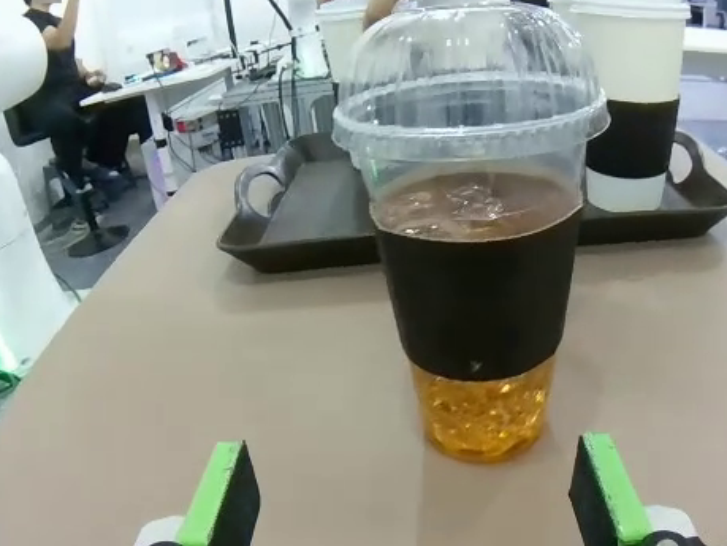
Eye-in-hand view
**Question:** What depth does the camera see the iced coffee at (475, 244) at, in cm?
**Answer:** about 17 cm

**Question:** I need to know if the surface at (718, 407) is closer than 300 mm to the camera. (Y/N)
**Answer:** Y

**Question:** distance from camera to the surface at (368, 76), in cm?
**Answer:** about 17 cm

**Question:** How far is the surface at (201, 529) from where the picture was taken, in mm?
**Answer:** about 101 mm

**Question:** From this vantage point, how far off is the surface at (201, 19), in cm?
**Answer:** about 220 cm

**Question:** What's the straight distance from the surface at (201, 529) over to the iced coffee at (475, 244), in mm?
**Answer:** about 112 mm

